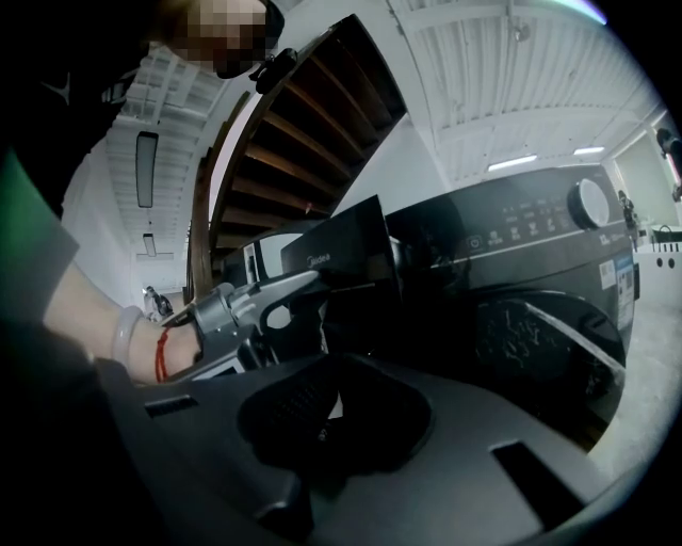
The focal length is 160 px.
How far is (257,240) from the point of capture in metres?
0.641

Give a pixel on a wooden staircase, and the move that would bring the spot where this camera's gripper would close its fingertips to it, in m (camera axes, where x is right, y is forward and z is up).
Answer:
(310, 128), offset (-0.273, 1.023, 1.362)

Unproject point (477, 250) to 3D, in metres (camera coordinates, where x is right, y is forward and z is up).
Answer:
(0.167, 0.162, 0.031)

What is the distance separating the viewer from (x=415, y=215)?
20.6 cm

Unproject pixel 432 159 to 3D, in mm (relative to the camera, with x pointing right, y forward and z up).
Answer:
(1003, 1427, 1288)

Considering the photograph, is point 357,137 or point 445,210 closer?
point 445,210

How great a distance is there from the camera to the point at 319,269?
0.729 feet

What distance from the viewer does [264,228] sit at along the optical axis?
153.9 centimetres

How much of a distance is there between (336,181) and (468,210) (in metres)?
1.970

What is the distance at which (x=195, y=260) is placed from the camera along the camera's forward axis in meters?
1.097

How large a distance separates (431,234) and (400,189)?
5.795ft

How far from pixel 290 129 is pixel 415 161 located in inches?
52.90

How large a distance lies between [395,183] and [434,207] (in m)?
1.786

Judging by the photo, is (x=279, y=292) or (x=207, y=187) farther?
(x=207, y=187)

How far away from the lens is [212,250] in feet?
4.020

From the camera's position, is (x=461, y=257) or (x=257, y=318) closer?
(x=257, y=318)

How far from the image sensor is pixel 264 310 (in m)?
0.152

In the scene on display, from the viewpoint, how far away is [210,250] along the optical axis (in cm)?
123.4
